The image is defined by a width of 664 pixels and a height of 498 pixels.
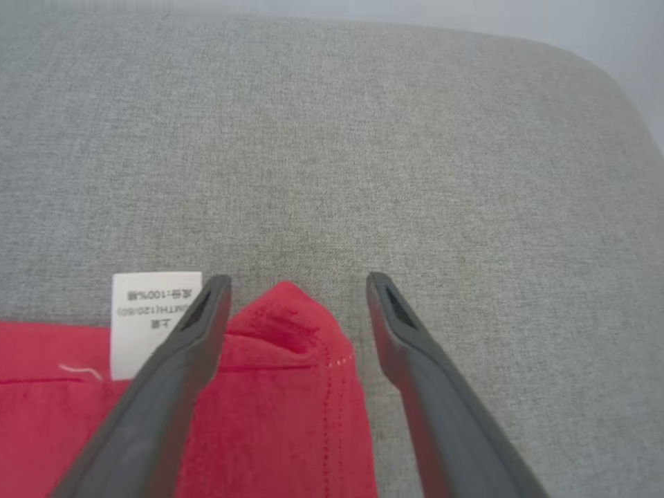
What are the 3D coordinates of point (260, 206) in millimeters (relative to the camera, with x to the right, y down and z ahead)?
(-30, -18, 143)

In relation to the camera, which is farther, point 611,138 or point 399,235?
point 611,138

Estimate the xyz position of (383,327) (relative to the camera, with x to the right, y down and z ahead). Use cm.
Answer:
(1.4, 2.1, 8.9)

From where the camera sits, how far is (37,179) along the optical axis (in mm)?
130

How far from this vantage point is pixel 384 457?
11.2 centimetres

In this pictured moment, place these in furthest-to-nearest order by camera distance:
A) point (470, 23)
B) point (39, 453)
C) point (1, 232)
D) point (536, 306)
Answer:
1. point (470, 23)
2. point (536, 306)
3. point (1, 232)
4. point (39, 453)

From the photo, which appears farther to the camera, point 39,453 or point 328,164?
point 328,164

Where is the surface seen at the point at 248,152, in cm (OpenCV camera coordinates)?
(-3.8, -4.4, 15.4)

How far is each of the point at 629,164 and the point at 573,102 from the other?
0.051 meters

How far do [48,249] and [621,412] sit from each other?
0.239 m

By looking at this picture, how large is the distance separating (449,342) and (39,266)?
0.521ft

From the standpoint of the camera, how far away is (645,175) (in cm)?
21.0

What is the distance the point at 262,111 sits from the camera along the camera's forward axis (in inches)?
6.54

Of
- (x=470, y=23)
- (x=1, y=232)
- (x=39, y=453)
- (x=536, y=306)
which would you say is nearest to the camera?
(x=39, y=453)

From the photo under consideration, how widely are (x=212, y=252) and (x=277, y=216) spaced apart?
0.100 ft

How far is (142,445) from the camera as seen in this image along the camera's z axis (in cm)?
5.7

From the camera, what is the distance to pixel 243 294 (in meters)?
0.126

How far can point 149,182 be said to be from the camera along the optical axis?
13.8 centimetres

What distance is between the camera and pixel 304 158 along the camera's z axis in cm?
15.8

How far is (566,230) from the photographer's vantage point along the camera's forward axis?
17.2 cm

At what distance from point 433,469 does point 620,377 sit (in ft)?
0.448

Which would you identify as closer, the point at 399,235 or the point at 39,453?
the point at 39,453

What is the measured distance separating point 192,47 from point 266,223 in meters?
0.114
